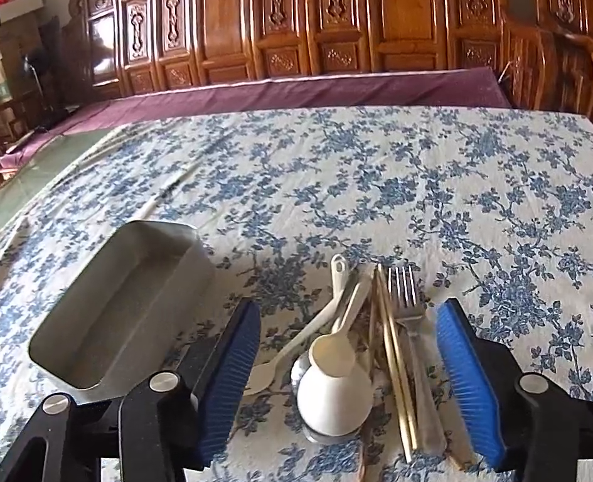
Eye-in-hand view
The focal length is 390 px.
Tell me if the point at <505, 336> is farther away than the point at <472, 12>. (yes/no)
=> No.
Tell me if the point at <324, 22> is farther away than the point at <300, 266>. (yes/no)
=> Yes.
Tell me if the point at <490, 12> is farther away than the point at <256, 413>. (yes/no)
=> Yes.
Let me know the depth of the point at <446, 42>.
=> 108.3 cm.
Measure how far the point at <324, 22> and the point at <472, 12> are from each other.
=> 51.6 cm.
Not the pixel distance, the real one: how far is the point at <256, 413> from the point at <446, 42>?
=> 123.6 cm.
